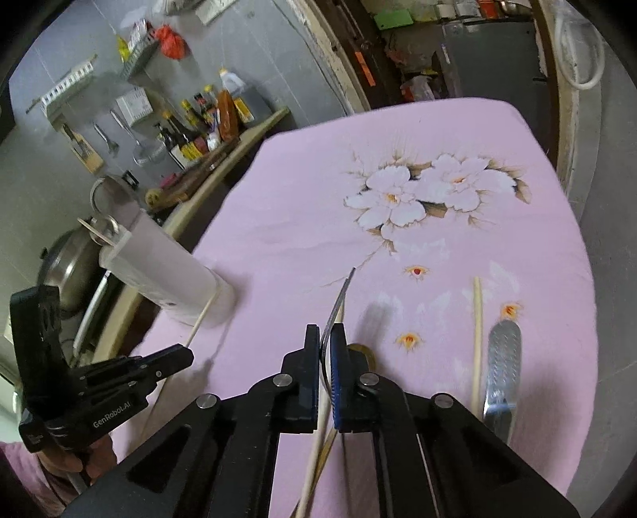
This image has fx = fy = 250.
> Tell me the distance from the camera to the chopstick at [315, 450]. A rough figure will do.
about 5 in
> I need to know which is nearer the camera, the surface at [165, 268] or the patterned steel handle at [504, 359].
the patterned steel handle at [504, 359]
> Looking at this photo, is the surface at [502, 231] or the caddy at [167, 275] farther from where the picture was taken?
the caddy at [167, 275]
> If you measured from the camera, would the surface at [241, 302] or the cloth at [319, 191] be closer?
the surface at [241, 302]
> Compared with the surface at [336, 274], is the surface at [482, 280] closer to the camera?
yes
> For this image, determine the depth of the surface at [297, 295]. A rough figure will do.
about 8 in
> camera to the surface at [343, 76] distance pls
A rough figure will do.
about 23 in
